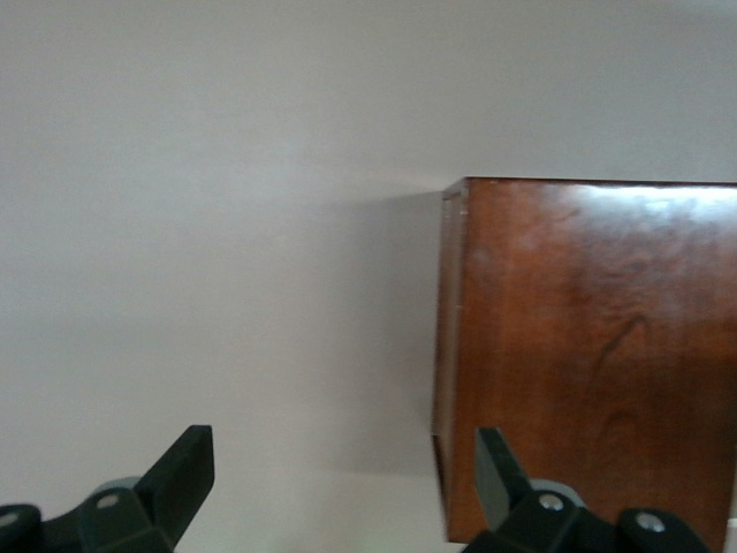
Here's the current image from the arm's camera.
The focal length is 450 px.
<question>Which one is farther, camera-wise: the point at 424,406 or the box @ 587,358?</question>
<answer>The point at 424,406</answer>
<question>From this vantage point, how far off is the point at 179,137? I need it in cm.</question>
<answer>~59.8 cm</answer>
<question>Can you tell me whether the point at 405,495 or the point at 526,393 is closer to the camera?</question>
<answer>The point at 526,393</answer>
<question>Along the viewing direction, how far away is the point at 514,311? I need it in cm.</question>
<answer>~39.0 cm</answer>
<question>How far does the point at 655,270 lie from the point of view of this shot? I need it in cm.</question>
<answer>~37.7 cm</answer>
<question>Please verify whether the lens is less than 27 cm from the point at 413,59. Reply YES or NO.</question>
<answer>NO</answer>
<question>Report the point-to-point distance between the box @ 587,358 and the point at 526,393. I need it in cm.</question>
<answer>~6.1 cm</answer>
